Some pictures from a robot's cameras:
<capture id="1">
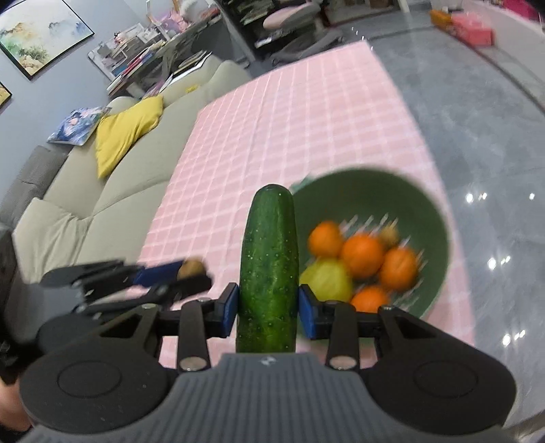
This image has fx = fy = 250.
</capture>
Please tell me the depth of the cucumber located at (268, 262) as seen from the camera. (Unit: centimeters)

About 13.2 cm from the camera.

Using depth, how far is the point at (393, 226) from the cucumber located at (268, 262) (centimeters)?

About 22.8 cm.

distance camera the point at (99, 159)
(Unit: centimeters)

That's 110.5 cm.

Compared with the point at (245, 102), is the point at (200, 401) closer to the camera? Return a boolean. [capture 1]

true

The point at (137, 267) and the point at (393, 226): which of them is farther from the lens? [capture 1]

The point at (393, 226).

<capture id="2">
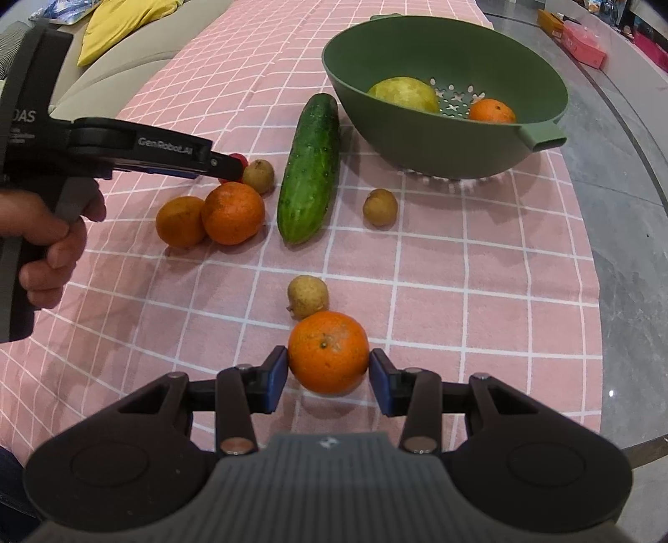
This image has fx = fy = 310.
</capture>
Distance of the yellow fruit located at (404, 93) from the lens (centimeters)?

About 19.2 cm.

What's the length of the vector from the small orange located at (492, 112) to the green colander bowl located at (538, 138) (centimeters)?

approx 9.7 cm

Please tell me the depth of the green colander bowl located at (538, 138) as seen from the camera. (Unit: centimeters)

Around 13.4 cm.

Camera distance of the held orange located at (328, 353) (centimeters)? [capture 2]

Depth: 13.1 cm.

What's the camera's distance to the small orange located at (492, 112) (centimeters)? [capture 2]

It's roughly 20.7 cm from the lens.

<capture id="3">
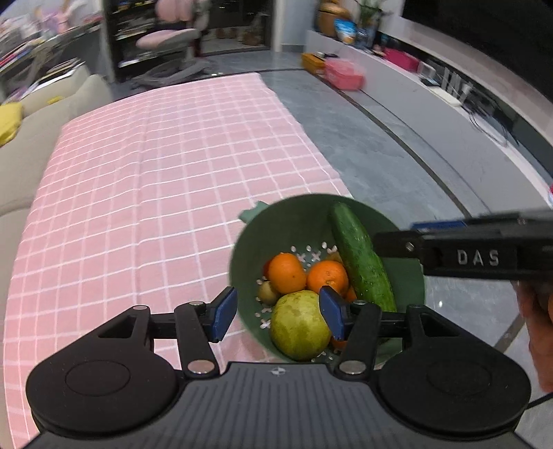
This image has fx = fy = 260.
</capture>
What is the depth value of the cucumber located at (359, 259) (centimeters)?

Roughly 25.3 cm from the viewpoint.

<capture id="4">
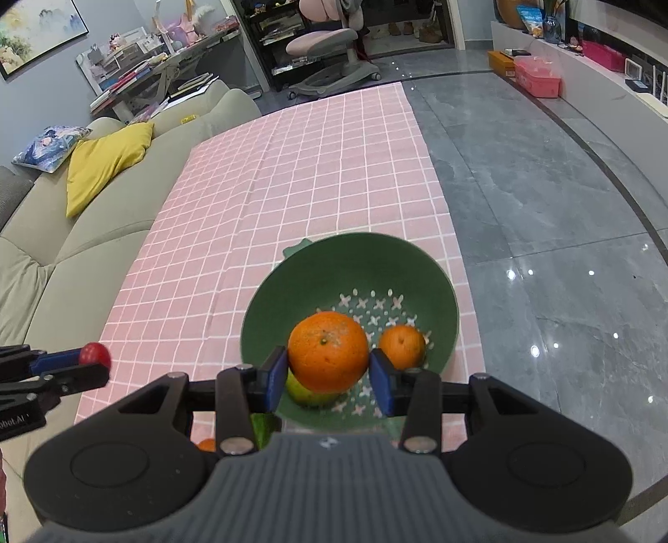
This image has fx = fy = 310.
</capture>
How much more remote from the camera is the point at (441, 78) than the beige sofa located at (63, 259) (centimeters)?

By about 84.4 cm.

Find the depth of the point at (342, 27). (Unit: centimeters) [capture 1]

185.8 cm from the camera.

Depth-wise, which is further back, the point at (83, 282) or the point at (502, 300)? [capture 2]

The point at (83, 282) sits farther back.

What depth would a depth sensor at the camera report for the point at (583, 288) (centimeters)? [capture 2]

Roughly 17.6 cm.

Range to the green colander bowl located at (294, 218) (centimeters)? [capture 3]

30.4 cm.

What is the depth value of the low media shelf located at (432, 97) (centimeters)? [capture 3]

It's about 116.5 cm away.

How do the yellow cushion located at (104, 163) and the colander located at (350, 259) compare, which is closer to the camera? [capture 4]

The colander is the nearer one.

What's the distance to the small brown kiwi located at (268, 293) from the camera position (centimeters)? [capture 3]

Around 27.6 cm.

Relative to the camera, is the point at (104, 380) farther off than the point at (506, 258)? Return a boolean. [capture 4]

false

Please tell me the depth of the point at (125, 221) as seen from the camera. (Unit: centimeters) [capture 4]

It's roughly 74.9 cm from the lens.

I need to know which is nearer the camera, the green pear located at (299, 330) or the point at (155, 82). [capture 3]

Pretty sure it's the green pear located at (299, 330).

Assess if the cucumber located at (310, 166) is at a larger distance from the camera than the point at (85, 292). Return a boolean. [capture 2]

false

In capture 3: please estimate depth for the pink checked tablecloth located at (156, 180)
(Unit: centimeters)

About 41.1 cm from the camera.

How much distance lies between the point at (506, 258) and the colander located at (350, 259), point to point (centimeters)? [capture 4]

Looks like 66.1 cm.

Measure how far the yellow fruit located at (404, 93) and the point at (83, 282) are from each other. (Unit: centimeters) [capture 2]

I get 33.9 cm.

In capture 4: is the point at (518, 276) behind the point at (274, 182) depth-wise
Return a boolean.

true

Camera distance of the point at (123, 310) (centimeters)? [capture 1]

I'd say 14.0 cm.

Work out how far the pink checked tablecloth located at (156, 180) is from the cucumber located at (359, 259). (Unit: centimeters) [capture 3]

That's roughly 35.7 cm.

